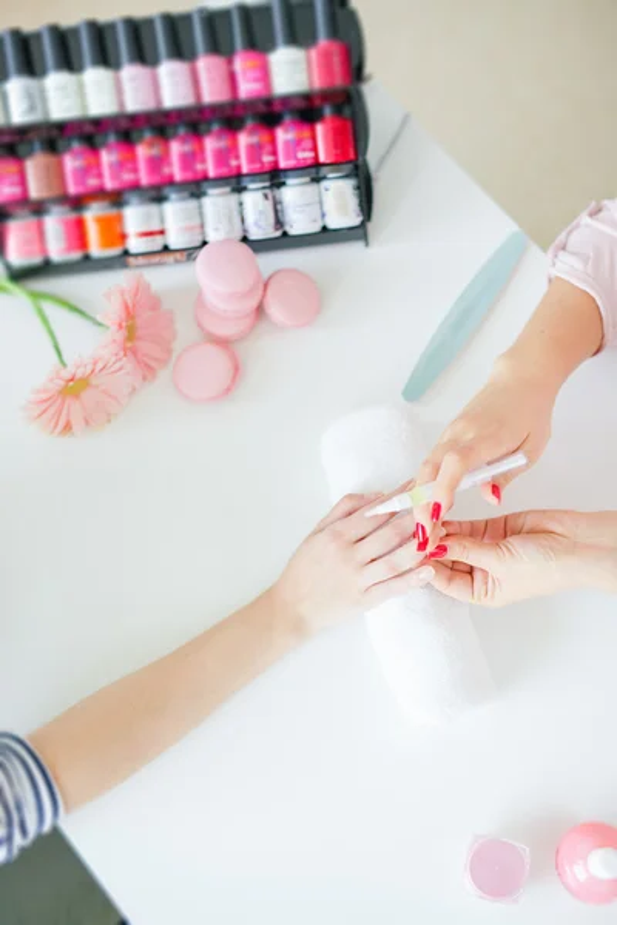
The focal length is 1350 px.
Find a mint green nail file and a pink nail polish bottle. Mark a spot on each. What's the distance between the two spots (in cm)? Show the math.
Mint green nail file: pixel (465, 316), depth ≈ 116.2 cm
Pink nail polish bottle: pixel (210, 62), depth ≈ 104.5 cm
Offset across the image ≈ 28.1 cm
Depth offset = 116.2 − 104.5 = 11.7 cm
Distance = √(offset across the image² + depth offset²) = √(28.1² + 11.7²) = 30.4 cm
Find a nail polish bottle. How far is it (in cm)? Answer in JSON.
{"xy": [59, 77], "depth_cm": 102.8}
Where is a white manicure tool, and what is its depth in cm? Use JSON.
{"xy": [465, 484], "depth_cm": 102.4}
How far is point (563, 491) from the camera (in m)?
1.126
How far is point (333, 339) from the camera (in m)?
1.180
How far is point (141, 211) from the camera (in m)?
1.116
